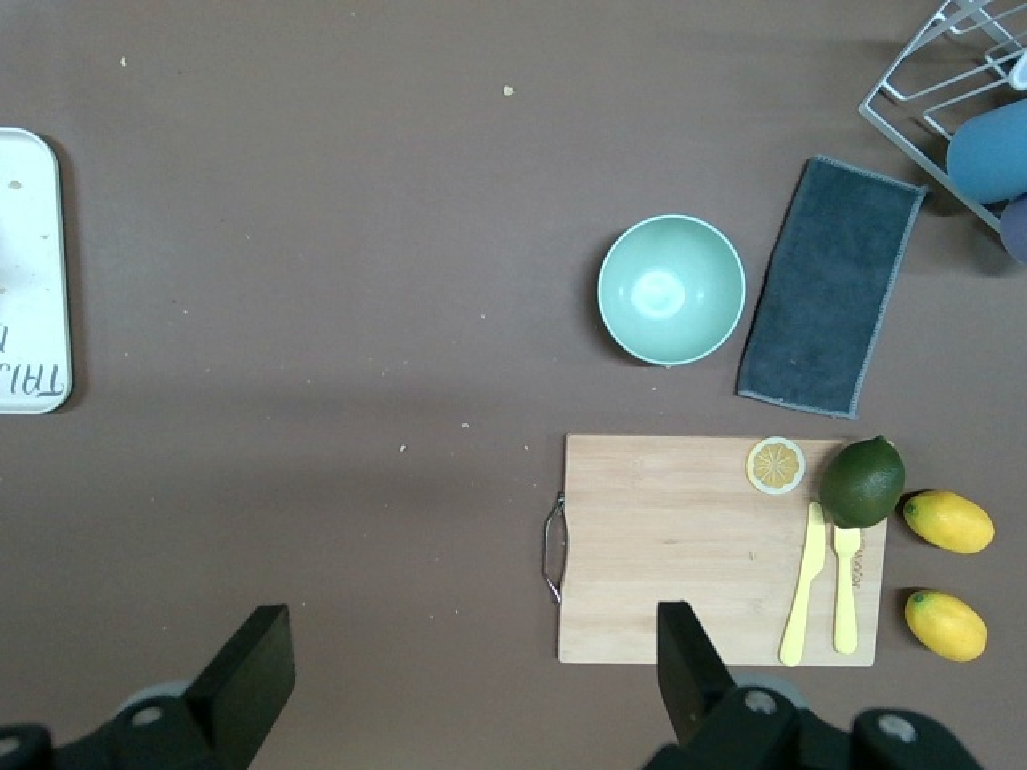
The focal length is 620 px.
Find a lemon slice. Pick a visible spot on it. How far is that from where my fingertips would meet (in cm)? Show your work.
Where the fingertips would meet: pixel (476, 613), depth ~ 16.4 cm
Lemon slice: pixel (775, 464), depth ~ 61.2 cm
Ahead = object depth - fingertip depth = 61.2 - 16.4 = 44.8 cm
Right of the fingertips ~ 26.7 cm
Down from the fingertips ~ 1.6 cm
Straight-line distance = sqrt(ahead**2 + right**2 + down**2) = sqrt(44.8**2 + 26.7**2 + 1.6**2) = 52.2 cm
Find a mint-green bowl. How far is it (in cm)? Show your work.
Position in the image: (671, 276)
Edges: (672, 215), (672, 364)
Apparent size = 364 - 215 = 149 px
Actual size ~ 13.5 cm
Distance = focal length * actual size / apparent size = 620 * 13.5 / 149 = 56.2 cm
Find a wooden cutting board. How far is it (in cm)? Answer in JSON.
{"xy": [668, 522], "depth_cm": 61.7}
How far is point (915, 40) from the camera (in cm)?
57.1
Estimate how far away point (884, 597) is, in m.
0.642
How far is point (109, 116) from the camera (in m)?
0.577
